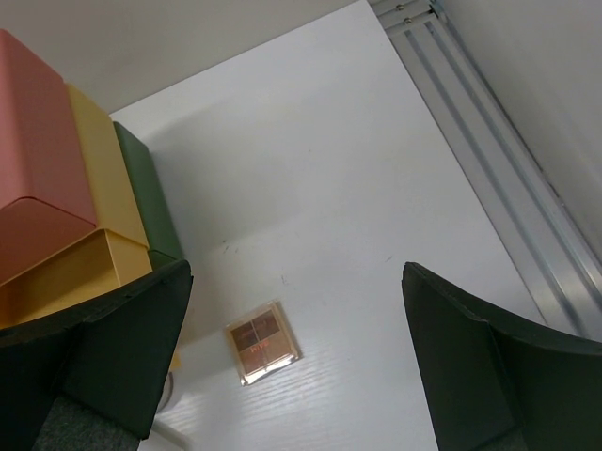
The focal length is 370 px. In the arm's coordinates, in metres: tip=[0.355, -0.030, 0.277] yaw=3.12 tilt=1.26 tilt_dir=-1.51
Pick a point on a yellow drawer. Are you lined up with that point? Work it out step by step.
Yellow drawer: pixel (34, 298)
Going straight down, the gripper lands at: (371, 331)
Gap right in the picture ~ -0.356 m
Gap up in the picture ~ 0.033 m
Picture right, in the arm's axes = (cos(yaw), sin(yaw)) = (cos(3.12), sin(3.12)) = (-1.000, 0.022)
Picture up, in the arm's axes = (-sin(yaw), cos(yaw)) = (-0.022, -1.000)
Move = gap right * picture right + gap up * picture up = -0.356 * (-1.000, 0.022) + 0.033 * (-0.022, -1.000) = (0.355, -0.041) m
Target = tip + move = (0.355, -0.030) + (0.355, -0.041) = (0.710, -0.071) m
Distance to move = sqrt(0.355**2 + (-0.041)**2) = 0.357 m
Lined up (within 0.02 m)? 0.357 >= 0.02, so no
